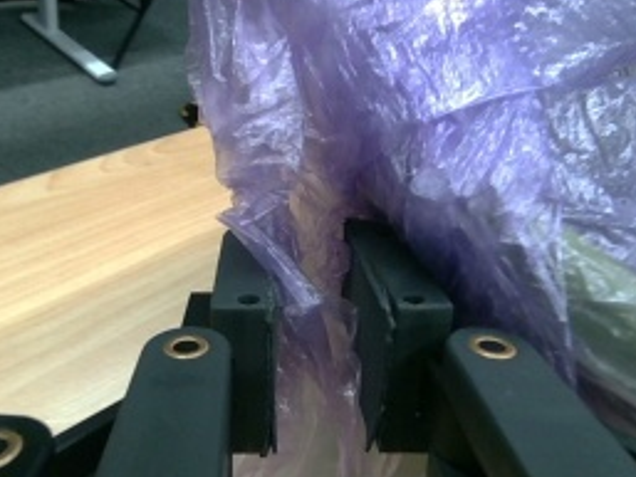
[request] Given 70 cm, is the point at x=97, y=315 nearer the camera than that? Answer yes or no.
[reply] yes
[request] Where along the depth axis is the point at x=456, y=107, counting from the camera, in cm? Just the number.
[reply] 9.7
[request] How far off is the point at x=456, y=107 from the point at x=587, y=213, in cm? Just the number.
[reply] 3.3
